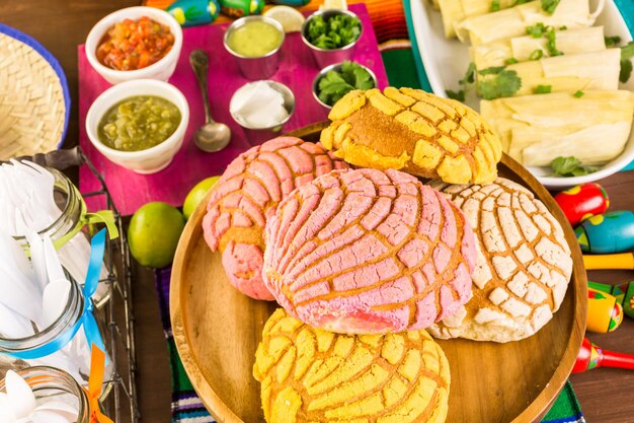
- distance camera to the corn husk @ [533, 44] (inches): 30.3
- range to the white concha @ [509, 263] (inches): 20.6
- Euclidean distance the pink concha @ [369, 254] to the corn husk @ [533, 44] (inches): 14.8
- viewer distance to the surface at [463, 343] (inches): 21.3
